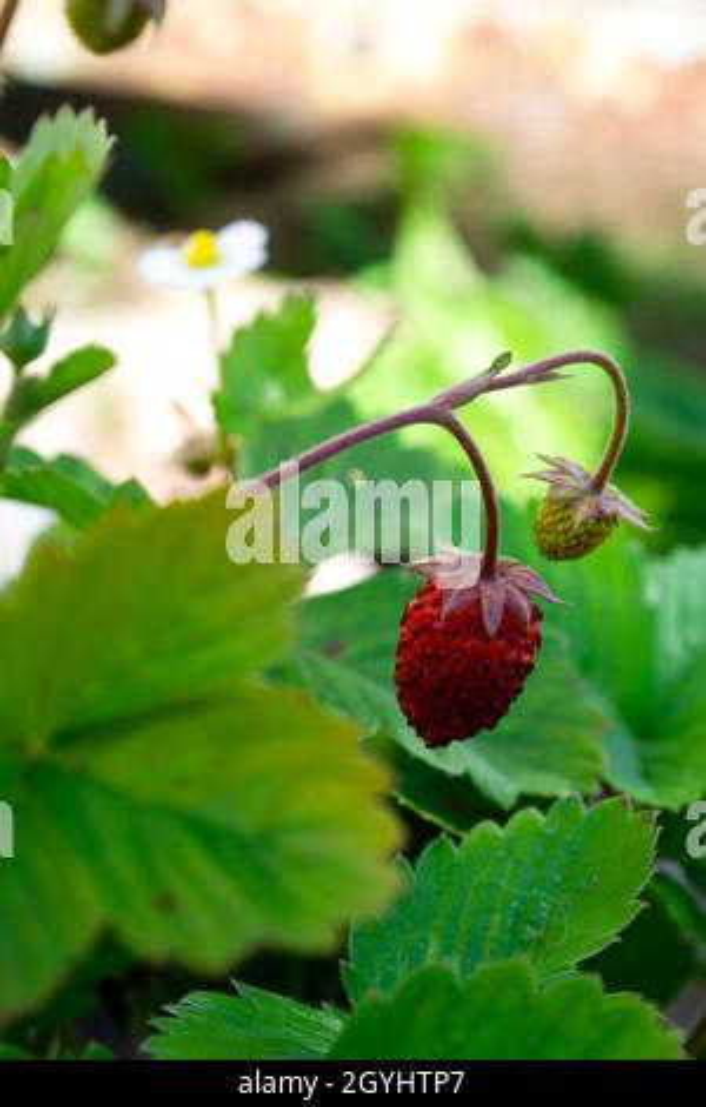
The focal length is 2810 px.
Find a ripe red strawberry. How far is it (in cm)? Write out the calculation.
Position in the image: (467, 648)
Opposite edges: (427, 743), (502, 561)
Size in pixels = sqrt((502 - 427)**2 + (743 - 561)**2) = 197 px
True size ~ 1.7 cm
Distance = focal length * true size / size in pixels = 2810 * 1.7 / 197 = 24.2 cm
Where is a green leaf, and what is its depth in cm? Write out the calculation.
Position in the image: (502, 1021)
Opposite edges: (351, 1018), (676, 1037)
Size in pixels = sqrt((676 - 351)**2 + (1037 - 1018)**2) = 326 px
True size ~ 2.6 cm
Distance = focal length * true size / size in pixels = 2810 * 2.6 / 326 = 22.4 cm
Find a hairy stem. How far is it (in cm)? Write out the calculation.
Position in the image: (460, 432)
Opposite edges: (248, 484), (629, 403)
Size in pixels = sqrt((629 - 248)**2 + (484 - 403)**2) = 390 px
True size ~ 3.3 cm
Distance = focal length * true size / size in pixels = 2810 * 3.3 / 390 = 23.8 cm
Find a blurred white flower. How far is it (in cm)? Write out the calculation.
Position in the image: (208, 257)
Opposite edges: (142, 274), (267, 241)
Size in pixels = sqrt((267 - 142)**2 + (274 - 241)**2) = 129 px
True size ~ 1.6 cm
Distance = focal length * true size / size in pixels = 2810 * 1.6 / 129 = 34.9 cm
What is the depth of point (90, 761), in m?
0.198
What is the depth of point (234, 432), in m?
0.304
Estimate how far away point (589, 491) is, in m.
0.257
